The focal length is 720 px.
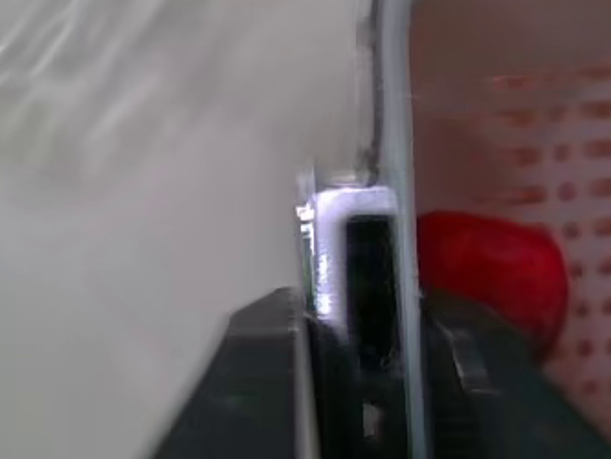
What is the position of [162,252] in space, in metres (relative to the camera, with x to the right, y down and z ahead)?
(-0.031, 0.005, 0.152)

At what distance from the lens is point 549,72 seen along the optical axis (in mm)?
137

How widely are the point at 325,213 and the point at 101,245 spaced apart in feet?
0.275

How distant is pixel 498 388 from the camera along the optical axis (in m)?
0.068

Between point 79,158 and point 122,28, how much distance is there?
29 mm

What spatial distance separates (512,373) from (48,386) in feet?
0.360

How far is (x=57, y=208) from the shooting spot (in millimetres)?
153

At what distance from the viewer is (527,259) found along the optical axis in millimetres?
130

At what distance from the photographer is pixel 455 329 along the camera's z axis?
0.252ft

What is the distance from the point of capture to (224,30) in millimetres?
155

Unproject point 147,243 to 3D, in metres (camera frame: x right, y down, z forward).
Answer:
(-0.034, 0.003, 0.152)

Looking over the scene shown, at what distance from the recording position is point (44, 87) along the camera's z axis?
0.507 feet

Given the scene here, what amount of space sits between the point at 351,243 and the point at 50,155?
95 mm

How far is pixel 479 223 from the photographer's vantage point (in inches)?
5.24

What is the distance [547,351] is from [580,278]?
1.5 centimetres

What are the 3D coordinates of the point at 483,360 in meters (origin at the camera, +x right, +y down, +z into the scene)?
(0.018, 0.013, 0.072)

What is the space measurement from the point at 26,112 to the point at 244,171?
0.160 ft

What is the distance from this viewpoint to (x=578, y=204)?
0.444ft
